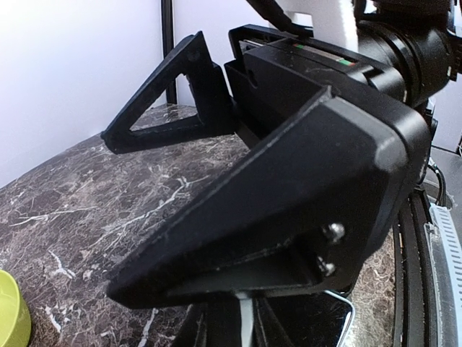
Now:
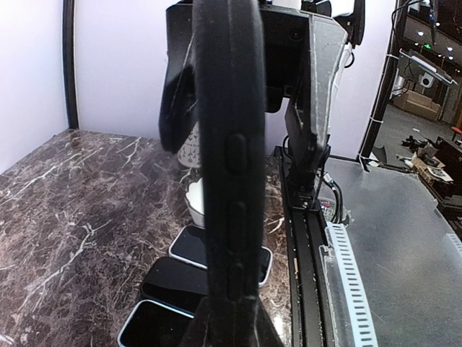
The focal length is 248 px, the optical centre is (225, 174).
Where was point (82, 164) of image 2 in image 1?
hidden
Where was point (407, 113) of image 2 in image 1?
out of view
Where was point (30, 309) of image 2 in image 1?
[103, 247]
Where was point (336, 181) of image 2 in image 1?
[439, 167]
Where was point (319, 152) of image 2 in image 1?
moved
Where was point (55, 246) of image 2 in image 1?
[145, 193]
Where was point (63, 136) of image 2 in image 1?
[161, 109]
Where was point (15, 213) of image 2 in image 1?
[106, 165]
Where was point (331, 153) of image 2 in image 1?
[432, 143]
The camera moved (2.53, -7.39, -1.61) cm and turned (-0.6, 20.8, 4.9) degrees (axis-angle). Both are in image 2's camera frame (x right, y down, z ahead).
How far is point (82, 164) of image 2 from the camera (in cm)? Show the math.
In image 1: hidden, so can't triangulate
Depth by eye: about 54.8 cm
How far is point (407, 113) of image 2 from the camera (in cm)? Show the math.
In image 1: out of view, so can't triangulate
Depth by eye: about 524.3 cm
